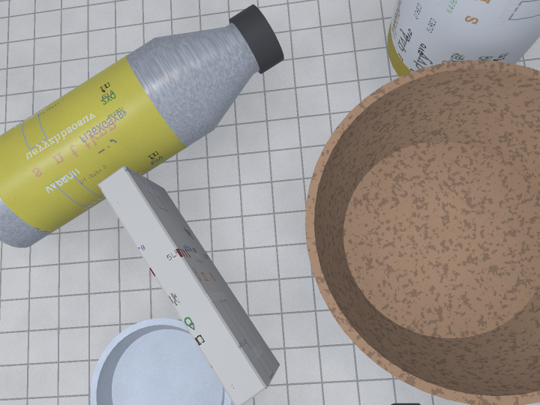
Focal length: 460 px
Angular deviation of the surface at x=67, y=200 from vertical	24 degrees
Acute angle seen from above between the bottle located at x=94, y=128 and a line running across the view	32 degrees
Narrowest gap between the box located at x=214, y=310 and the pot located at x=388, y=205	3.7 centimeters
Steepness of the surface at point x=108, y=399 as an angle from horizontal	69 degrees
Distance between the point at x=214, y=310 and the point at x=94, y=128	9.5 centimeters
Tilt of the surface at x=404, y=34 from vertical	0 degrees
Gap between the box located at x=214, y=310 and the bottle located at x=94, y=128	0.4 centimeters
